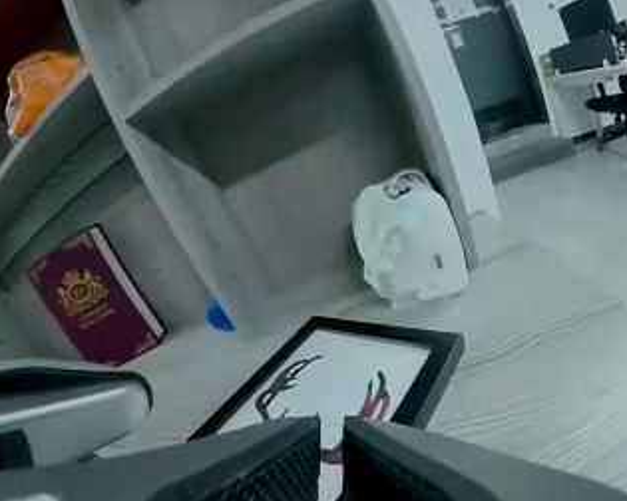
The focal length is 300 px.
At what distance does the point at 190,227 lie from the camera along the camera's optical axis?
29.8 cm

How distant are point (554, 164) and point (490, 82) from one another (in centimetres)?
102.9

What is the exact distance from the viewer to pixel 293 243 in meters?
0.419

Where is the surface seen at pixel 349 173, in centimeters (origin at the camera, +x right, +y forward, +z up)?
(4.5, 37.6, 9.8)

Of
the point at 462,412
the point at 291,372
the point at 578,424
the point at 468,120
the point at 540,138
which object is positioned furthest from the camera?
the point at 540,138

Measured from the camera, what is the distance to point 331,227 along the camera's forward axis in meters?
0.405

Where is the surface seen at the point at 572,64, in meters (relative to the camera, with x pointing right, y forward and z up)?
(2.181, 1.849, 1.660)

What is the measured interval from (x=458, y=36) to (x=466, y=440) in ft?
11.348

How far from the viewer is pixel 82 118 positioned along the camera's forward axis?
0.311 meters

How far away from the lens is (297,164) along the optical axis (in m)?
0.380

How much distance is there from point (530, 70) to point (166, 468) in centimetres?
373.5

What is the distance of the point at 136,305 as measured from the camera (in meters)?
0.440

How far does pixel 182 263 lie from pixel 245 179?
0.559 ft

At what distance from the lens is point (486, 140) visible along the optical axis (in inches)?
107.68

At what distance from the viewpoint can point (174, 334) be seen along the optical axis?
1.539 feet

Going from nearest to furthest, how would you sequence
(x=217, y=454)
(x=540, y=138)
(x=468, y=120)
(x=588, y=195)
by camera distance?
(x=217, y=454), (x=468, y=120), (x=588, y=195), (x=540, y=138)

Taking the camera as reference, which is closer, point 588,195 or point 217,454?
point 217,454

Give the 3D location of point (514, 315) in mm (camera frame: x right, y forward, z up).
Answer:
(145, 187, -45)

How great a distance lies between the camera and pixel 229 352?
1.089ft

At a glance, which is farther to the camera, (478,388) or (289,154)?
(289,154)

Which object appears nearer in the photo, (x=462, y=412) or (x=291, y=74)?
(x=462, y=412)

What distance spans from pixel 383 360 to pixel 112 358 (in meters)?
0.479

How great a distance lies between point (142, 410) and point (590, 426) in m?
0.214
